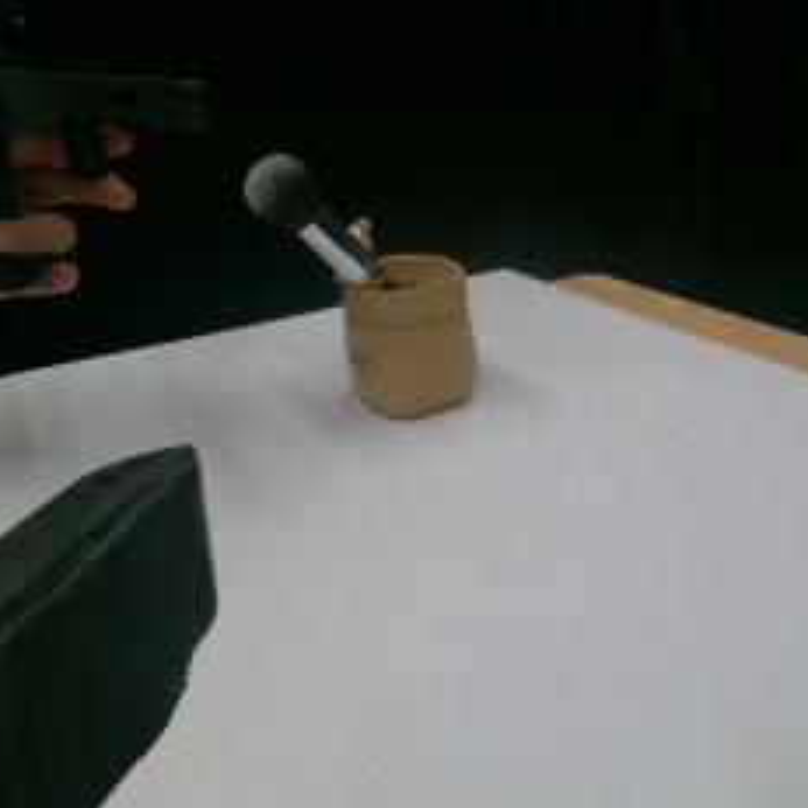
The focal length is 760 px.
Measured from the camera, the tan cup is 415 mm away.
The real-world width of the tan cup is close to 70 mm.
